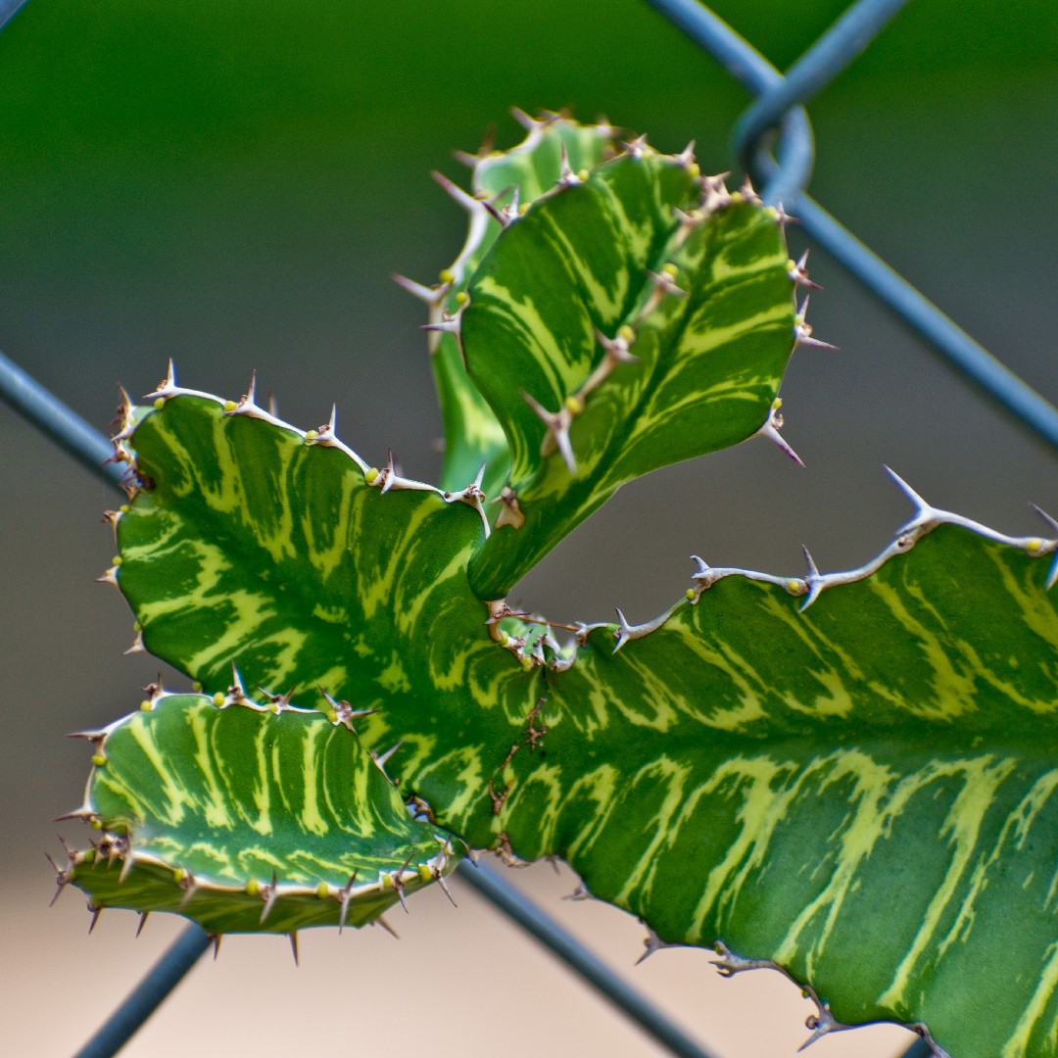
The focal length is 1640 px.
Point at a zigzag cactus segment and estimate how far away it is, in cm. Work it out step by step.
Location: (320, 590)
Edge pixels: (123, 431), (507, 745)
Apparent size = √((507 - 123)² + (745 - 431)²) = 496 px
Real size ≈ 7.0 cm
Distance from the camera = focal length · real size / apparent size = 1640 · 7.0 / 496 = 23.1 cm
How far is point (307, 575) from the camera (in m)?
0.233
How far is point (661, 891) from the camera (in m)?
0.223
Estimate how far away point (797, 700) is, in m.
0.217
